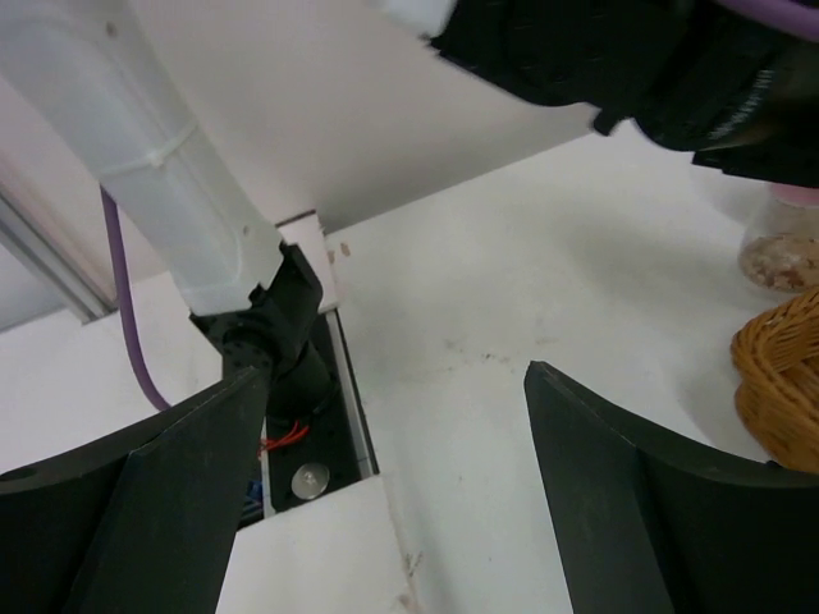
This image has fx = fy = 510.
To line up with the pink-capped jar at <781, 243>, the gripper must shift right.
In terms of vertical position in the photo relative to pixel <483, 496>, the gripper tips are further up.
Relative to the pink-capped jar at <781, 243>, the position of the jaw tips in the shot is lower.
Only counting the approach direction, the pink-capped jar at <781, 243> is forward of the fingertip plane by 20.8 cm.
